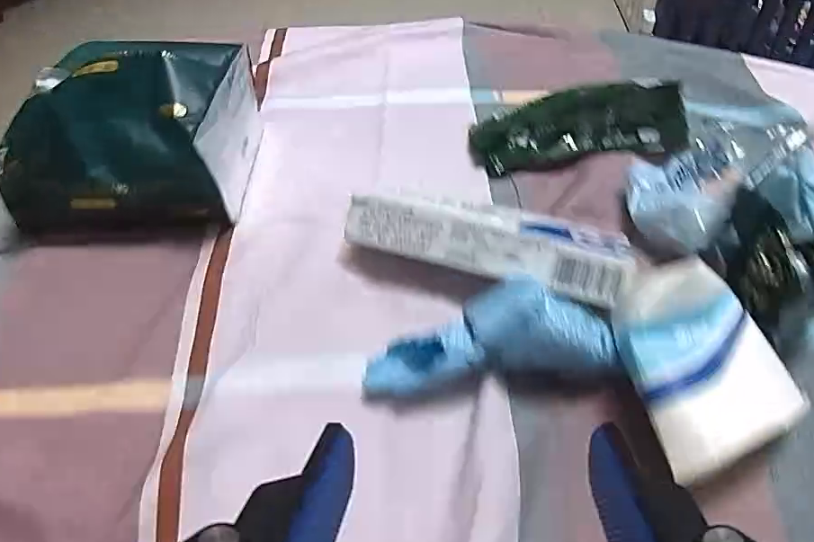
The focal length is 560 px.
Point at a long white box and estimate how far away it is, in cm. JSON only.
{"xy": [483, 244], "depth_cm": 24.8}
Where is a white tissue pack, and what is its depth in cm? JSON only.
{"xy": [717, 381], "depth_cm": 20.8}
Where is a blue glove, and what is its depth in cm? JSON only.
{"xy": [491, 341], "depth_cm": 22.2}
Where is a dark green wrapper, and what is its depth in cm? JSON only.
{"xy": [581, 128], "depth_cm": 32.3}
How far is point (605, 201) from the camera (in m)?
0.31
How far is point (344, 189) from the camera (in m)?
0.30
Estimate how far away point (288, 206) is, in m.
0.29
